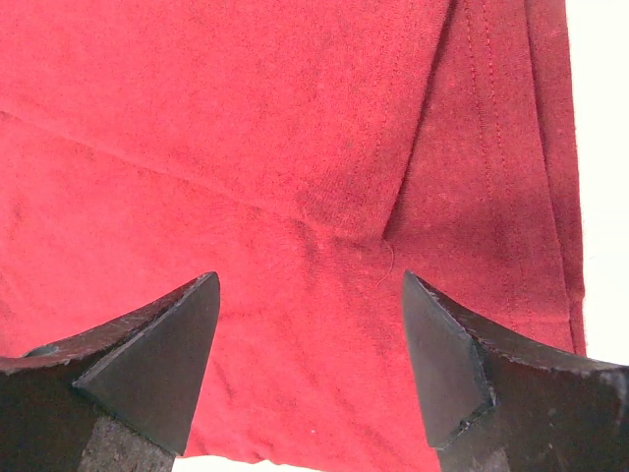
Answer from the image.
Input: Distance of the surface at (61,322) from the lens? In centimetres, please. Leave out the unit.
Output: 30.7
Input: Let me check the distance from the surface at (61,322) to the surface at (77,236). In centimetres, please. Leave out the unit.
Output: 9.0
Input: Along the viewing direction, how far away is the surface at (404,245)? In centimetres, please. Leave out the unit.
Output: 17.9
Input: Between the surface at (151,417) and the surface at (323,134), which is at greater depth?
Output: surface at (323,134)
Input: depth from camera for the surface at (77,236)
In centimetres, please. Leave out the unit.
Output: 26.6
